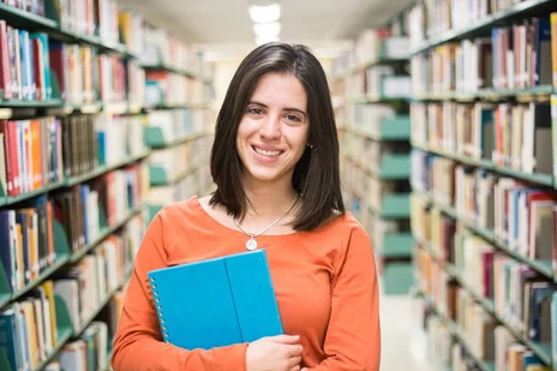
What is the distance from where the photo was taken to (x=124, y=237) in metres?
4.87

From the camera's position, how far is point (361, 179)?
29.0 feet

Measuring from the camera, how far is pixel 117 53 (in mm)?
5091

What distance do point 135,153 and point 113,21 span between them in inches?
37.1

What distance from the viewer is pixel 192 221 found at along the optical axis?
175 centimetres

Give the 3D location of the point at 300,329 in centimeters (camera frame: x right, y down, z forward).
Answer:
(5, 32, 167)

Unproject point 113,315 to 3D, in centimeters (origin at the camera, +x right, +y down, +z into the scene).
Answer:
(-96, 75, 443)

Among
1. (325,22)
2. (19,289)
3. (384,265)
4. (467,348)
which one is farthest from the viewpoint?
(325,22)

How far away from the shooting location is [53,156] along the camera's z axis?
335 centimetres

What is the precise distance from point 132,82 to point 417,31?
209cm

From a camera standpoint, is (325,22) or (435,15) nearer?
(435,15)

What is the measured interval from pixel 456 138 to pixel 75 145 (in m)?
2.14

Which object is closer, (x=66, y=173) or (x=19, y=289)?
(x=19, y=289)

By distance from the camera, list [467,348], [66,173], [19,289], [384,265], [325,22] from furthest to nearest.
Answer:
[325,22] → [384,265] → [467,348] → [66,173] → [19,289]

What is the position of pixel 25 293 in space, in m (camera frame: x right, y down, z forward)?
(-1.05, 0.45, 3.16)

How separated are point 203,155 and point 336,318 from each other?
9242 mm

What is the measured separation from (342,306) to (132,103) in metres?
3.97

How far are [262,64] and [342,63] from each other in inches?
377

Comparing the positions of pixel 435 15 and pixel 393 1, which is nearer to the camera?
pixel 435 15

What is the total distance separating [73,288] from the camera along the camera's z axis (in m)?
3.50

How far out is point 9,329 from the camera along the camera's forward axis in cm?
273

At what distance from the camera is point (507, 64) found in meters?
3.40

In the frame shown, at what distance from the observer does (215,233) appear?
173cm
